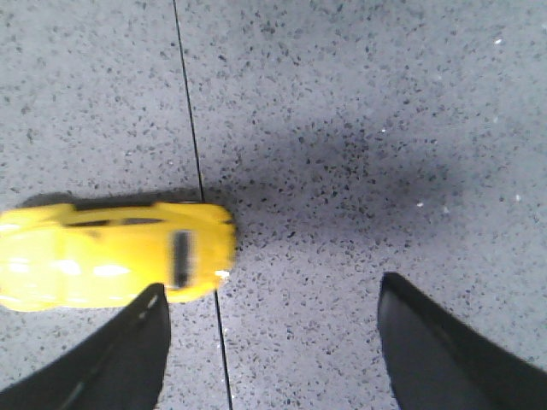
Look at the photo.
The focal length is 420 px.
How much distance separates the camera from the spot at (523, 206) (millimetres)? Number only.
225
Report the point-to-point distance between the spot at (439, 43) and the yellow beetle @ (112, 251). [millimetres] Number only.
187
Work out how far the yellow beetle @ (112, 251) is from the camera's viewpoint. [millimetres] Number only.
188
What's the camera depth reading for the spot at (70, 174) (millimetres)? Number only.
206
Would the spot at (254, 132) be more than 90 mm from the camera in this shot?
Yes.
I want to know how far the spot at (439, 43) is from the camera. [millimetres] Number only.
213
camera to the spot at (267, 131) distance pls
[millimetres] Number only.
211
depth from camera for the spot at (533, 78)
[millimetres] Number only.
218
